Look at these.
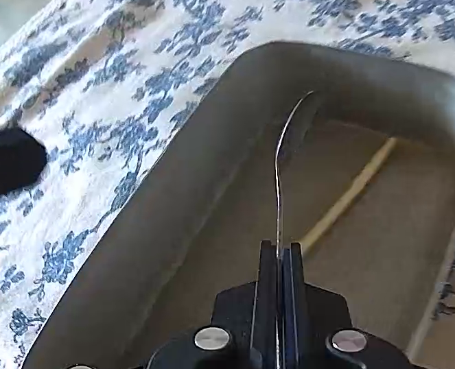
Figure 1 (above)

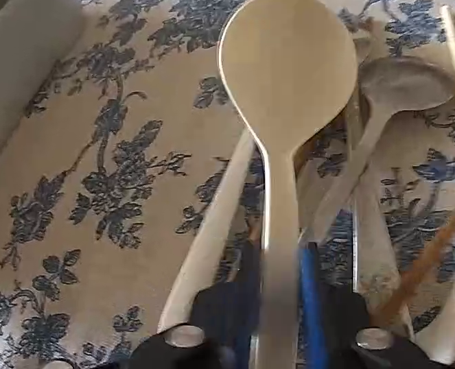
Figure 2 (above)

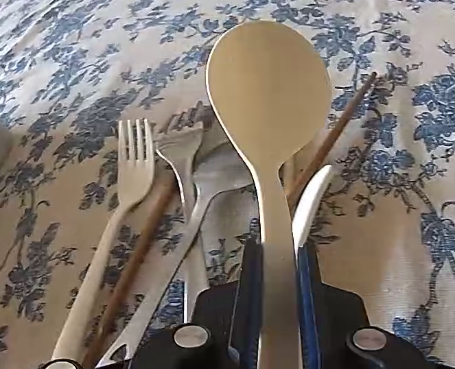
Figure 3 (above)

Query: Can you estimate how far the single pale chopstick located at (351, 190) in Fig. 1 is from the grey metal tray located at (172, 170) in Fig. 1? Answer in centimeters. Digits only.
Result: 8.8
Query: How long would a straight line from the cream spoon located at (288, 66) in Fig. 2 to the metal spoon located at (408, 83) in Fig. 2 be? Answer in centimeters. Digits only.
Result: 5.8
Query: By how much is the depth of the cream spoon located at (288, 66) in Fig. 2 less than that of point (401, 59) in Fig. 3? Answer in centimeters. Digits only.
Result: 8.0
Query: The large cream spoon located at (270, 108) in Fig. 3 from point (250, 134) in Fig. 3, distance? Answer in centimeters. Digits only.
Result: 1.4
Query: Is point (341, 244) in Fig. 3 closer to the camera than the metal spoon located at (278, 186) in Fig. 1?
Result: Yes
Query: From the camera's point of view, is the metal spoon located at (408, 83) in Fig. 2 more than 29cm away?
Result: No
